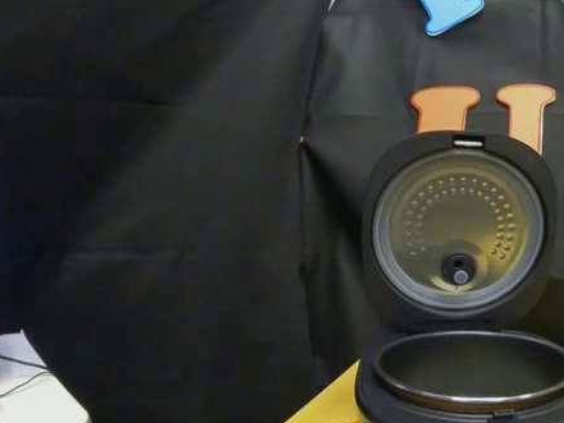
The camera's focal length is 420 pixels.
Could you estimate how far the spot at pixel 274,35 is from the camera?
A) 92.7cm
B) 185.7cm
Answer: A)
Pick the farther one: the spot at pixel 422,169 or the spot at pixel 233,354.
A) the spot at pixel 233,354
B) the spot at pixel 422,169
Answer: A)
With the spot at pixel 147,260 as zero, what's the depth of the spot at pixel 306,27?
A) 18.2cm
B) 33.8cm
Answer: A)
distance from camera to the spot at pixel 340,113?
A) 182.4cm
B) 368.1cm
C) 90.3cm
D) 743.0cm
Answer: C)
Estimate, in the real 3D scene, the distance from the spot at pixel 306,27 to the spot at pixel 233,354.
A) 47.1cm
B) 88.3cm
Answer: B)
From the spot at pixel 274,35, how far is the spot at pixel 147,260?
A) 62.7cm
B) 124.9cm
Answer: A)
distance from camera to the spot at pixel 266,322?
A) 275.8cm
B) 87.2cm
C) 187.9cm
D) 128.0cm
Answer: B)
